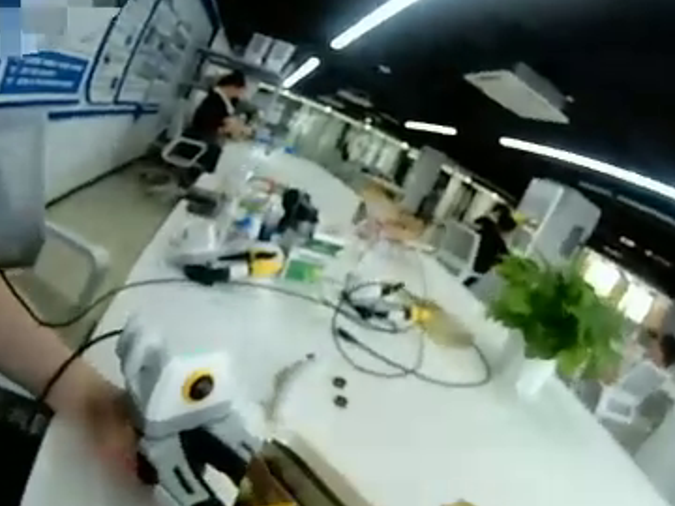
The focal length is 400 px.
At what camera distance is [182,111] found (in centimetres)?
392.2

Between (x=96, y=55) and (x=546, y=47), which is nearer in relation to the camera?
(x=96, y=55)

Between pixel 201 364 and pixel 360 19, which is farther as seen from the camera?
pixel 360 19

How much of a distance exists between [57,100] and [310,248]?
8.503ft

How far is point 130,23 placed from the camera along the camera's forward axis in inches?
109.02

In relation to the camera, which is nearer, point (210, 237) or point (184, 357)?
point (184, 357)

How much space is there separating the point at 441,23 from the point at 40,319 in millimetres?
4201

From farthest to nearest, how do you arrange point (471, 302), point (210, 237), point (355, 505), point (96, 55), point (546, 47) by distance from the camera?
point (546, 47)
point (96, 55)
point (471, 302)
point (210, 237)
point (355, 505)

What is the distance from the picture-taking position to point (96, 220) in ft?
9.308

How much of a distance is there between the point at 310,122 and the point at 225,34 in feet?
7.255

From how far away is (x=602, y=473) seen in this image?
618 mm

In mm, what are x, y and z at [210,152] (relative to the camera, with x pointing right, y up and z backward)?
(-1194, 988, -3598)

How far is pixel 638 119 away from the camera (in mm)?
2764

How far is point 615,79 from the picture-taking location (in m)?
2.520

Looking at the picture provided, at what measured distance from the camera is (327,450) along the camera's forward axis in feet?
1.398

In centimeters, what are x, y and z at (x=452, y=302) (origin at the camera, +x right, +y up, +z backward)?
(38.9, -16.1, -129.9)

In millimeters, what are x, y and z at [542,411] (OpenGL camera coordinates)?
(486, -358, -795)

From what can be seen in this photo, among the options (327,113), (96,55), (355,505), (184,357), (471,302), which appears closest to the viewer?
(355,505)

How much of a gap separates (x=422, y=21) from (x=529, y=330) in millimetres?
3911

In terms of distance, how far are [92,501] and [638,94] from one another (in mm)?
3835

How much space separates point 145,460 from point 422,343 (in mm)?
719

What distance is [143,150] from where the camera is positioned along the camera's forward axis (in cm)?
503.9

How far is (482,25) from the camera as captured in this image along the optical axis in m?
3.095
